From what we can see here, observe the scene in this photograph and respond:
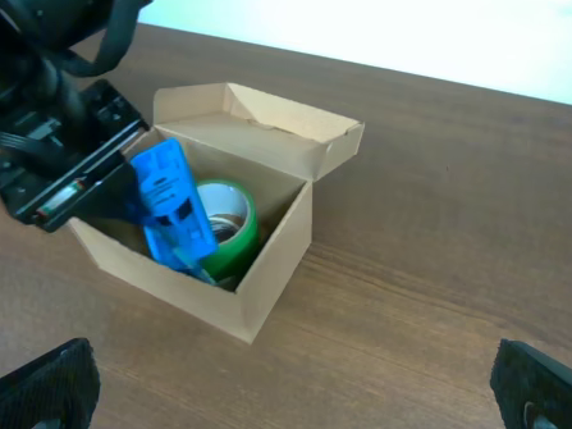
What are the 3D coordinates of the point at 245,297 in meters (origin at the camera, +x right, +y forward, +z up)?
(-0.033, 0.341, -0.068)

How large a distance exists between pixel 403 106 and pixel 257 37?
0.31 metres

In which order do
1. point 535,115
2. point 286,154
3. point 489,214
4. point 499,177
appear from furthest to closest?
point 535,115, point 499,177, point 489,214, point 286,154

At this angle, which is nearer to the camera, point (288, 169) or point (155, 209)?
point (155, 209)

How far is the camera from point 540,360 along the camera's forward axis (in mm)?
78

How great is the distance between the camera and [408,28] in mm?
645

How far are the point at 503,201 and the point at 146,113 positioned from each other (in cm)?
51.9

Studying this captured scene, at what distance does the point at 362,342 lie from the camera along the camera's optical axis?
396mm

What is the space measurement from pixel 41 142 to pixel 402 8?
569mm

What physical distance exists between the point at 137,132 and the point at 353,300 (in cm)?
26.5

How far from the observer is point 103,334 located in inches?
16.13

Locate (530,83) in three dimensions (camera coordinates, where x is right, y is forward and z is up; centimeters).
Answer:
(38.3, 63.2, 20.5)

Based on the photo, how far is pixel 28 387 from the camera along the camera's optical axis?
0.240 feet

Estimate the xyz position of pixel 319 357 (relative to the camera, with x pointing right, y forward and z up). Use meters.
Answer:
(0.031, 0.389, -0.134)

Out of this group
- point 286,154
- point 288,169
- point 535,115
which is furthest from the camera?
point 535,115

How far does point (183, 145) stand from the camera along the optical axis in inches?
17.66

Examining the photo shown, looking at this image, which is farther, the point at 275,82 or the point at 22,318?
the point at 275,82

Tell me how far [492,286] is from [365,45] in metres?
0.45

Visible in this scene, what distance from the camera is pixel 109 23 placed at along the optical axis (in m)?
0.22

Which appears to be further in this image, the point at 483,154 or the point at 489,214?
the point at 483,154

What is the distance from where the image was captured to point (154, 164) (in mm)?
414

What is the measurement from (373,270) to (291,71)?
40.7 cm

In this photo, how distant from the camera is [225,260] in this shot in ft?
1.26
